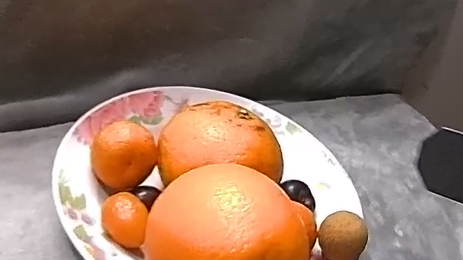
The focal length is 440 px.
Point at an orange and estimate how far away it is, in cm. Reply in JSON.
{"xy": [227, 241], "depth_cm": 14.4}
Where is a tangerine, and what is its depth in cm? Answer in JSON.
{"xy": [125, 152], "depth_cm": 22.3}
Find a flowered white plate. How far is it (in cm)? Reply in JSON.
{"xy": [78, 196], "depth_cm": 21.6}
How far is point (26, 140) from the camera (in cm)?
26.8
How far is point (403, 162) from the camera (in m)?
0.353
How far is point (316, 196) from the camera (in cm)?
26.7
